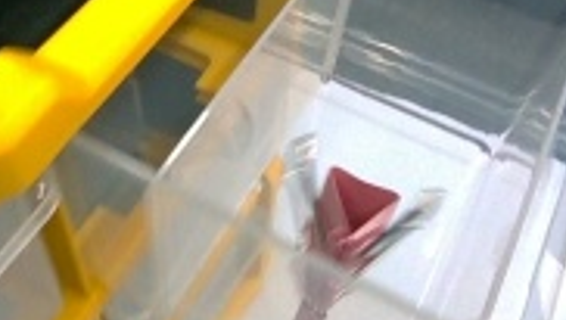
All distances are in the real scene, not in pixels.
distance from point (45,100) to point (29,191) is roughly 2.0 centimeters
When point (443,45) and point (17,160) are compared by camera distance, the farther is point (443,45).
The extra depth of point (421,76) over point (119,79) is 9.3 centimeters.
